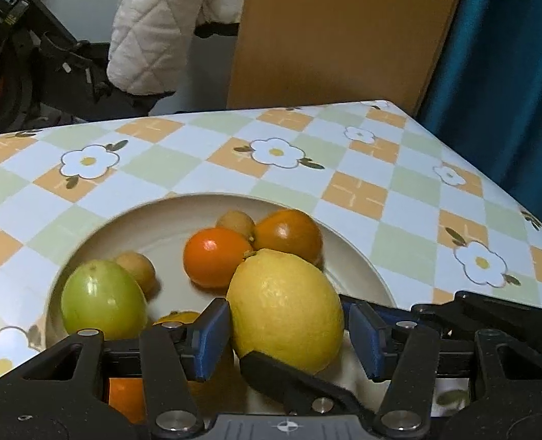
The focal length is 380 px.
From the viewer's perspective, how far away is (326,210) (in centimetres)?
31.5

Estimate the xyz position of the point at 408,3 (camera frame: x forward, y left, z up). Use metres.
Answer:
(0.472, -0.199, 0.319)

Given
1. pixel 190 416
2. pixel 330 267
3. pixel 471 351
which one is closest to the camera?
pixel 190 416

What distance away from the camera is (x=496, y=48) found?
461mm

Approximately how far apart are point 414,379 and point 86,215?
257 millimetres

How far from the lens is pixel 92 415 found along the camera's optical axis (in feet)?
0.194

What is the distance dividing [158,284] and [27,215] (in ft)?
0.423

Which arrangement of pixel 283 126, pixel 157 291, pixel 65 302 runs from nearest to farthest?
pixel 65 302 < pixel 157 291 < pixel 283 126

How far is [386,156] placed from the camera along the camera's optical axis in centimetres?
41.0

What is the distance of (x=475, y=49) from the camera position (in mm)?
477

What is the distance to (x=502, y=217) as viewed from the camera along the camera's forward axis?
0.359m

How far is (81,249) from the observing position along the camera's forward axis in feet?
0.672

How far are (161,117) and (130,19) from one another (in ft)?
1.188

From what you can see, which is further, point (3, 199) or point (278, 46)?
point (278, 46)

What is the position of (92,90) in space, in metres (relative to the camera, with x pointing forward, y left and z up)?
(0.851, 0.450, 0.323)

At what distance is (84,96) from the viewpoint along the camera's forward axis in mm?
894

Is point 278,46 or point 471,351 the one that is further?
point 278,46

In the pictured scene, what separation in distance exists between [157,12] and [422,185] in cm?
54.0

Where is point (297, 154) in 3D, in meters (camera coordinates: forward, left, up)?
(0.378, -0.026, 0.065)

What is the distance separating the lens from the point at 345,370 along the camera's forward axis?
0.196 m

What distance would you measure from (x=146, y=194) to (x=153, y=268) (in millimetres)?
97

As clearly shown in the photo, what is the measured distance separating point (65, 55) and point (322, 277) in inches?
30.71

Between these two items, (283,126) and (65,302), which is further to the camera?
(283,126)
